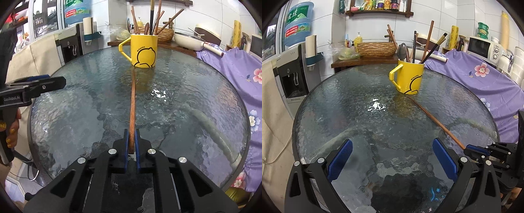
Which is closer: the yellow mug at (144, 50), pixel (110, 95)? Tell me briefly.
Weighing the yellow mug at (144, 50) against pixel (110, 95) for camera distance, the nearer is pixel (110, 95).
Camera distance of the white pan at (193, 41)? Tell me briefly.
The depth of the white pan at (193, 41) is 53.6cm.
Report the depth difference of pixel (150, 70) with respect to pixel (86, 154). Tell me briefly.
Subtracting the depth of pixel (86, 154) from that of pixel (150, 70) gives 17.3cm.
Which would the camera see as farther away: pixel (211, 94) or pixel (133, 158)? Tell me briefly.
Between pixel (211, 94) and pixel (133, 158), the more distant from the lens is pixel (211, 94).
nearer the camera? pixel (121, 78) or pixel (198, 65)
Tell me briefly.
Checking pixel (121, 78) against pixel (198, 65), the one with less depth is pixel (121, 78).
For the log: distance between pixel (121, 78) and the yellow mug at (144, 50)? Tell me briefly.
Pixel (121, 78) and the yellow mug at (144, 50) are 11.0cm apart.
